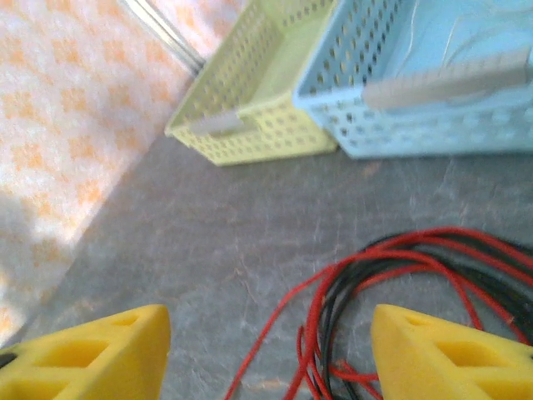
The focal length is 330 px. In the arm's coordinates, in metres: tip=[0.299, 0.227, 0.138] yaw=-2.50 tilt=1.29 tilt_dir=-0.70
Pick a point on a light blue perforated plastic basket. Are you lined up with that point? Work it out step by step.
Light blue perforated plastic basket: at (395, 87)
Going straight down, the gripper lands at: (422, 397)
Offset right in the image ≈ 0.056 m (measured in the arm's xy plane; from this camera angle, the point appears left of the landing spot)
Offset up in the image ≈ 0.128 m
Image right, in the arm's axes = (cos(yaw), sin(yaw)) = (cos(-2.50), sin(-2.50)) = (-0.801, -0.598)
Image up, in the arm's axes = (-sin(yaw), cos(yaw)) = (0.598, -0.801)
Move = offset right × image right + offset up × image up = 0.056 × (-0.801, -0.598) + 0.128 × (0.598, -0.801) = (0.032, -0.136) m
Target = tip + move = (0.299, 0.227) + (0.032, -0.136) = (0.331, 0.091) m
Length of the move = √(0.032² + (-0.136)²) = 0.140 m
Lined up (within 0.02 m)? 0.140 ≥ 0.02, so no
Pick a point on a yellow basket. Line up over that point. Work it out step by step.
Yellow basket: at (237, 116)
Going straight down, the gripper lands at: (422, 397)
Offset right in the image ≈ -0.067 m
Offset up in the image ≈ 0.213 m
Image right, in the arm's axes = (cos(yaw), sin(yaw)) = (cos(-2.50), sin(-2.50)) = (-0.801, -0.598)
Image up, in the arm's axes = (-sin(yaw), cos(yaw)) = (0.598, -0.801)
Move = offset right × image right + offset up × image up = -0.067 × (-0.801, -0.598) + 0.213 × (0.598, -0.801) = (0.181, -0.131) m
Target = tip + move = (0.299, 0.227) + (0.181, -0.131) = (0.480, 0.096) m
Length of the move = √(0.181² + (-0.131)²) = 0.223 m
Lined up already (within 0.02 m)? 0.223 ≥ 0.02, so no
